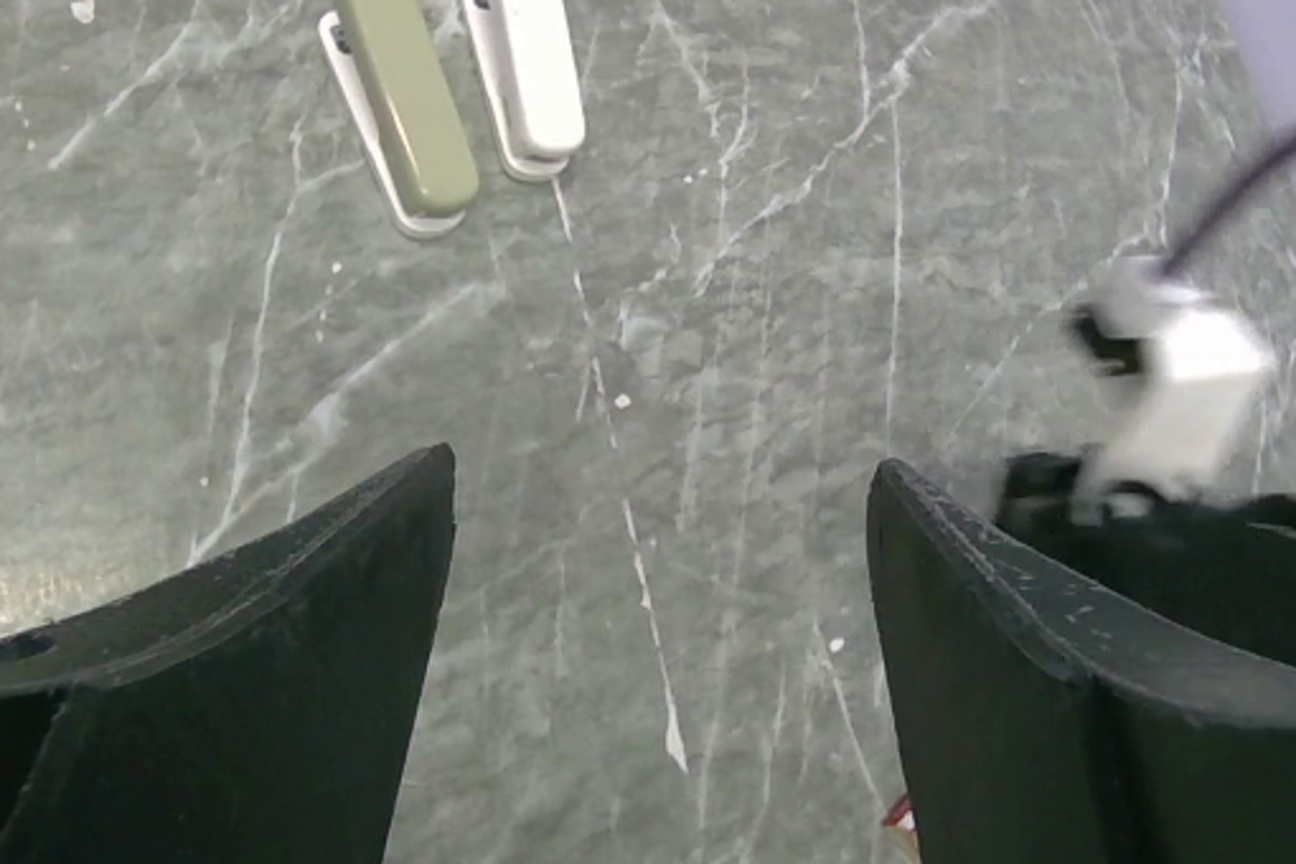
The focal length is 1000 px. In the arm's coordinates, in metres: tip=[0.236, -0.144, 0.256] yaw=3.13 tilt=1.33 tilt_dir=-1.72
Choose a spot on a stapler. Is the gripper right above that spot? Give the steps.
Stapler: pixel (377, 39)
Spot straight below the gripper: (357, 650)
Offset right in the picture ≈ -0.034 m (measured in the arm's xy plane; from this camera angle, the point appears right of the landing spot)
Offset up in the picture ≈ 0.218 m
Picture right, in the arm's axes = (cos(yaw), sin(yaw)) = (cos(3.13), sin(3.13)) = (-1.000, 0.012)
Picture up, in the arm's axes = (-sin(yaw), cos(yaw)) = (-0.012, -1.000)
Move = offset right × picture right + offset up × picture up = -0.034 × (-1.000, 0.012) + 0.218 × (-0.012, -1.000) = (0.031, -0.218) m
Target = tip + move = (0.236, -0.144) + (0.031, -0.218) = (0.267, -0.362) m
Distance to move = √(0.031² + (-0.218)²) = 0.220 m
Lined up (within 0.02 m)? 0.220 ≥ 0.02, so no
